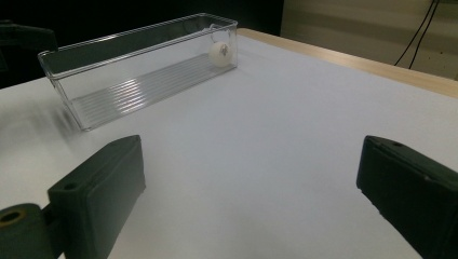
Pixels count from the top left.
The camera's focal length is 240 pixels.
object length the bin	25 cm
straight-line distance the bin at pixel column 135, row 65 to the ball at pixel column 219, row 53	13 cm
